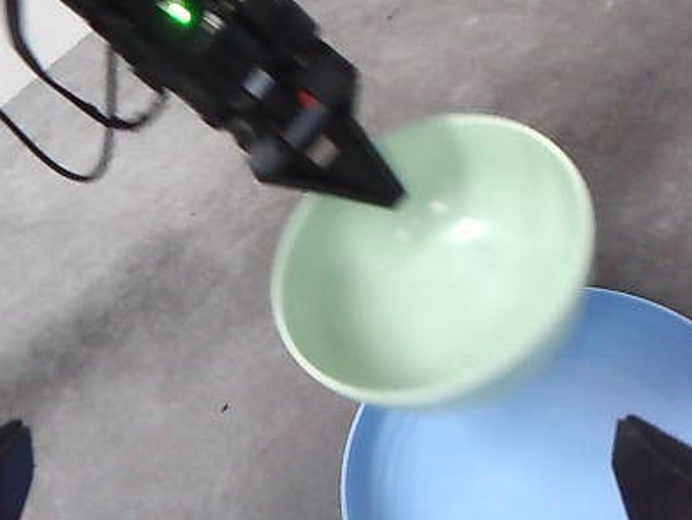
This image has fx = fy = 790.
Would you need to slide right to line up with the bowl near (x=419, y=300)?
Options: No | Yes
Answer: Yes
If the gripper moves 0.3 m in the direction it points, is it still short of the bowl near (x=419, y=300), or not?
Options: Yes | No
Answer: No
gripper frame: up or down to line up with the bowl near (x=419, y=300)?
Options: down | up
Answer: down
